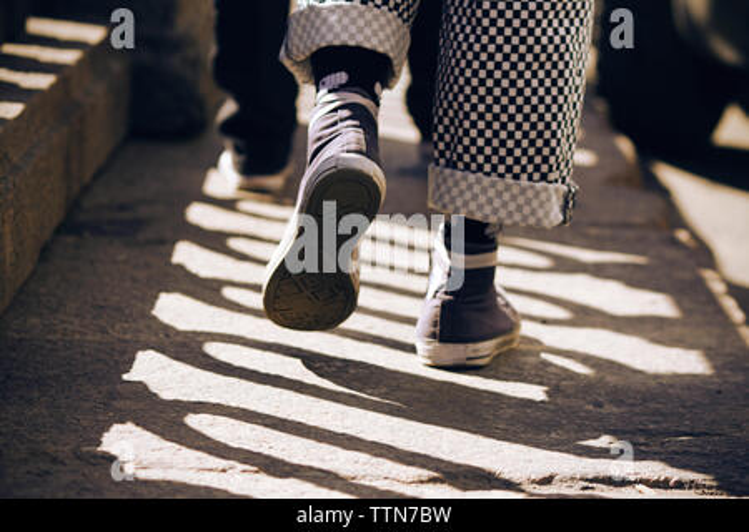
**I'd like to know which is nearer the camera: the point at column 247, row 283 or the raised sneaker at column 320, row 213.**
raised sneaker at column 320, row 213

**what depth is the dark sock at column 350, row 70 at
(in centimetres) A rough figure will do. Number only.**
153

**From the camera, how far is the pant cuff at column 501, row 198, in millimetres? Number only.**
1538

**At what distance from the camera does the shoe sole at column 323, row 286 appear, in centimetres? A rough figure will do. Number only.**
149

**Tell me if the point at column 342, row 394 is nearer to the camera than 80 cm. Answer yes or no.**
no

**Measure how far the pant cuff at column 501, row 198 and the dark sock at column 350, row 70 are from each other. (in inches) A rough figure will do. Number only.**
8

